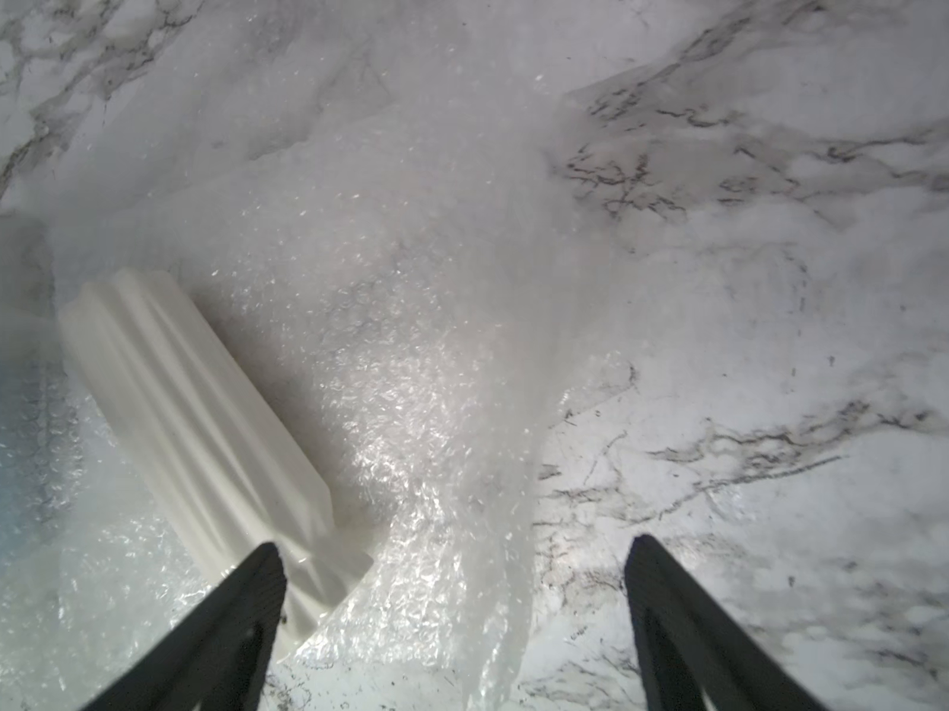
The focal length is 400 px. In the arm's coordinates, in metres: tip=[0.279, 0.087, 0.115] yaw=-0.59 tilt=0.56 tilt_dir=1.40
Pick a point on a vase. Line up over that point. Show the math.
Vase: pixel (196, 418)
Going straight down, the gripper lands at: (497, 465)
Offset right in the image ≈ -0.138 m
Offset up in the image ≈ 0.022 m
Image right, in the arm's axes = (cos(yaw), sin(yaw)) = (cos(-0.59), sin(-0.59)) = (0.831, -0.556)
Image up, in the arm's axes = (-sin(yaw), cos(yaw)) = (0.556, 0.831)
Move = offset right × image right + offset up × image up = -0.138 × (0.831, -0.556) + 0.022 × (0.556, 0.831) = (-0.102, 0.095) m
Target = tip + move = (0.279, 0.087) + (-0.102, 0.095) = (0.177, 0.182) m
Length of the move = √((-0.102)² + 0.095²) = 0.139 m
Lined up to begin with (within 0.02 m)? 0.139 ≥ 0.02, so no
